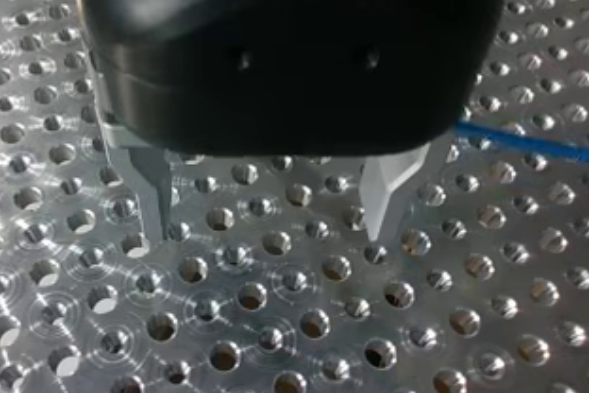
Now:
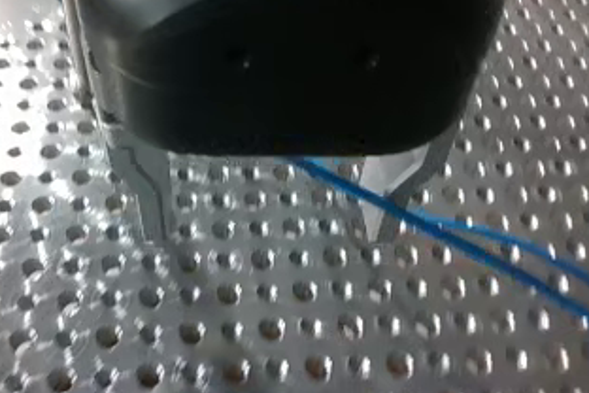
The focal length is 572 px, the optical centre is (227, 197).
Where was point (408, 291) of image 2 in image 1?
[588, 189]
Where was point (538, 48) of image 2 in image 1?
out of view
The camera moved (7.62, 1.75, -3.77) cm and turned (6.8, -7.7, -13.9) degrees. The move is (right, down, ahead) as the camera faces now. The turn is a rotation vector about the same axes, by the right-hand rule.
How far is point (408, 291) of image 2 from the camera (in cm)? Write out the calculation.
Same point in image 1: (588, 189)
Lens distortion: small
Without the rotation = (588, 189) rotated by (-6.8, 7.7, 13.9) degrees = (694, 367)
Shift in x = 694 - 408 = 286 px
Pixels from centre = 694 - 227 = 467 px
Depth = (focal length × move right - pixels from centre × move ahead) / shift = (572 × 7.62 - 467 × (-3.77)) / 286 = (4358.64 - (-1760.59)) / 286 = 6119.23 / 286 = 21.4 cm
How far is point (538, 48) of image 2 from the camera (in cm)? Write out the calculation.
Same point in image 1: out of view, so can't triangulate
Depth ≈ 31.1 cm
